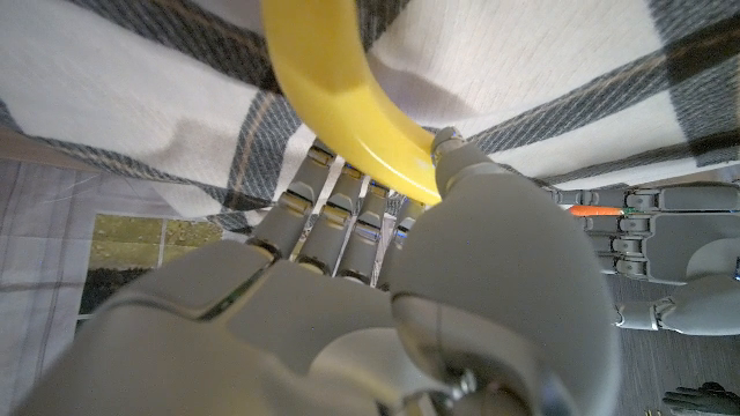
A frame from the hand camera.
Now find how far the surface at [91, 75] is from the surface at [622, 231].
454 millimeters.
Now find how far the surface at [628, 351] is from the surface at [115, 56].
2035 millimeters.
Now find how far the surface at [108, 216] is from the surface at [382, 16].
454 millimeters.
Depth of the surface at [653, 365] from the viewer?
1267 millimeters.
Camera-to-surface at [622, 231] range?
269 millimeters.
Report the depth value at the surface at [91, 75].
154 millimeters.
